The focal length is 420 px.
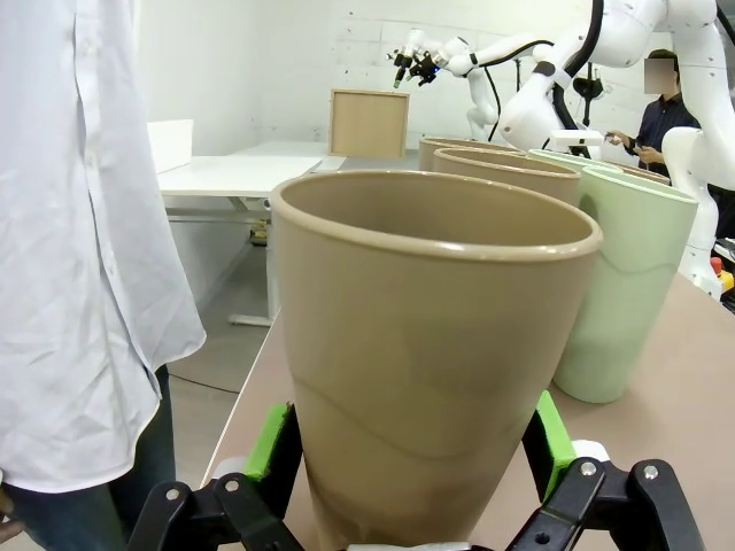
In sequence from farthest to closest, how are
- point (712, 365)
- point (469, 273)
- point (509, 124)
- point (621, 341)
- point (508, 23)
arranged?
point (508, 23) > point (509, 124) > point (712, 365) > point (621, 341) > point (469, 273)

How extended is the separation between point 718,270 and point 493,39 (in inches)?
118.29

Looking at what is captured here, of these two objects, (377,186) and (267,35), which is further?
(267,35)

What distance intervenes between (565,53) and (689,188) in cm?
39.1

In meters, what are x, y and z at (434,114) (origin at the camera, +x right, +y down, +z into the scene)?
(0.539, -1.356, 3.149)

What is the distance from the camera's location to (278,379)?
279mm

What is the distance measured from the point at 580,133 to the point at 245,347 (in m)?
1.697

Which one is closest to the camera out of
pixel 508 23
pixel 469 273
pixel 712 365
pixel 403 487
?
pixel 469 273

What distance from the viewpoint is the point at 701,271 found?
0.688 m

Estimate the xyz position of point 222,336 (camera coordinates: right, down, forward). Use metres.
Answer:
(-0.708, 0.266, 1.935)

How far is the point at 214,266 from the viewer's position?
7.617 ft

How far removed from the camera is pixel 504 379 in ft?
0.239

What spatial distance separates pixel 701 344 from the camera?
341 millimetres

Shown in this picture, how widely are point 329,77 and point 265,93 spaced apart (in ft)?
1.772

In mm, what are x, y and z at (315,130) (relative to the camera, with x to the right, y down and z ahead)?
(-439, -1269, 3305)

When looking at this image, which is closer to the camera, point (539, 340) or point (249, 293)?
point (539, 340)

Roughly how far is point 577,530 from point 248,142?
326.2 cm

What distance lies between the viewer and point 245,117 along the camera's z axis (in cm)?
281.0

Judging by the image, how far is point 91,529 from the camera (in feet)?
1.092

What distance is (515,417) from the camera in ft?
0.272

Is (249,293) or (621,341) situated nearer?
(621,341)

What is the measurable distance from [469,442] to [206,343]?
1.973 m

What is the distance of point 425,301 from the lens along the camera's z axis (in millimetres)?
63
